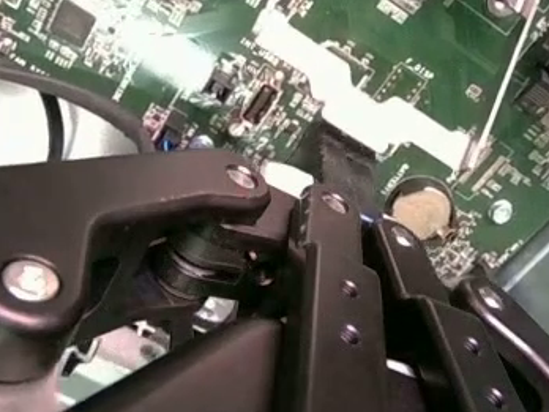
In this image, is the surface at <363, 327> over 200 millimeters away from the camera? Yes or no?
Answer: no
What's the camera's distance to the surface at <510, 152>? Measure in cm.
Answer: 19.7 centimeters
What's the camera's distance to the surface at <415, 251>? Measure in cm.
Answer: 13.2 centimeters
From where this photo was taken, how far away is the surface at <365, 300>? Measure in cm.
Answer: 9.8 centimeters
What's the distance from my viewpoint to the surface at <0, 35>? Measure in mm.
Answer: 185 millimeters
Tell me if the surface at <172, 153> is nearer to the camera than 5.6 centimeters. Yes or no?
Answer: no
